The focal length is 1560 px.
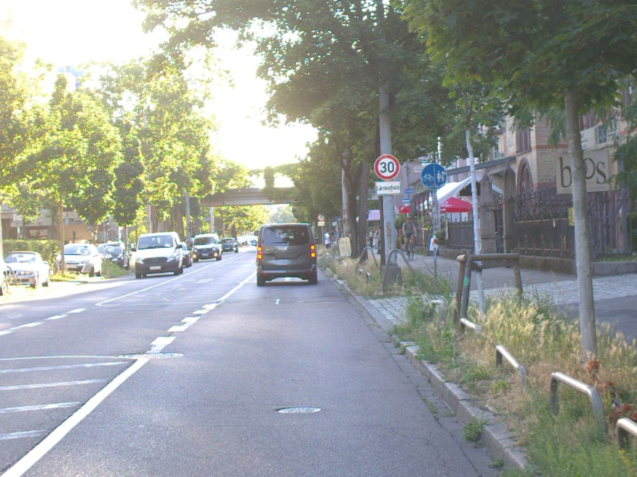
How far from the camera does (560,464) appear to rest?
27.1ft

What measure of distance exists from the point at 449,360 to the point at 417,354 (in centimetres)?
254

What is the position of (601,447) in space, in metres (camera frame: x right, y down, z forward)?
(1.61, 1.18, 8.89)

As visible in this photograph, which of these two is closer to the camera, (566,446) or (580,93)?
(566,446)

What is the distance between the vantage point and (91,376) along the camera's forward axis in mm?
16542

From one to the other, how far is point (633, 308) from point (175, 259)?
145ft

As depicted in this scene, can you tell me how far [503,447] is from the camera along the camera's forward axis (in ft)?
33.6

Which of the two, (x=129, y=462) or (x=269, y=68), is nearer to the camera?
(x=129, y=462)

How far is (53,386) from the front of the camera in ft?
50.8

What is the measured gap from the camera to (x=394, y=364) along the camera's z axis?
1751 cm

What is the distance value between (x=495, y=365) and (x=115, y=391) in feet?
11.9

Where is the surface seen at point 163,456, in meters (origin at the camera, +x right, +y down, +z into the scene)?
(-1.05, 1.47, 10.53)

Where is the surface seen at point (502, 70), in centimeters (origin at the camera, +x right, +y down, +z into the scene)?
(148, -135, 1257)

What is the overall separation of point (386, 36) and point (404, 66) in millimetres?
1010

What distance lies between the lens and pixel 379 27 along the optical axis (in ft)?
113

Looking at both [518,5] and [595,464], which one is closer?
[595,464]

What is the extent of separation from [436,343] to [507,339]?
2837 millimetres

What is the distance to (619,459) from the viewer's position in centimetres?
825

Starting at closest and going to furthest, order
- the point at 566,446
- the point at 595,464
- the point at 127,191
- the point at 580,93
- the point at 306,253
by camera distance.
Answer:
the point at 595,464 → the point at 566,446 → the point at 580,93 → the point at 306,253 → the point at 127,191

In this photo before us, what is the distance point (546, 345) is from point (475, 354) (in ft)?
2.71

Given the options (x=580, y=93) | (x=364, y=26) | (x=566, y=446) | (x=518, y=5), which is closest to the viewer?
(x=566, y=446)

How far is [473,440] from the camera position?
11277 millimetres

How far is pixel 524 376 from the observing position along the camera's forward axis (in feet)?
43.6
